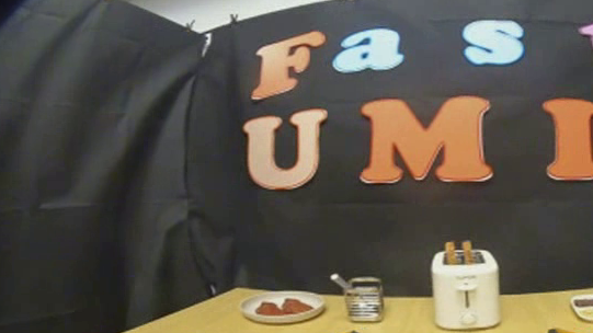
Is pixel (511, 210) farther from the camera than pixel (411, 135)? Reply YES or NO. NO.
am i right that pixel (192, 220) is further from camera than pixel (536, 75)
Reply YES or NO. YES.
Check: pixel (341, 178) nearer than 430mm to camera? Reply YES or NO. NO.
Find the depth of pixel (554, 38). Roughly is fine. ~753mm.
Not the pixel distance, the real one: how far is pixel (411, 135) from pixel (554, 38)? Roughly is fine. ~525mm.
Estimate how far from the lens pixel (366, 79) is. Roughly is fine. ~953mm.
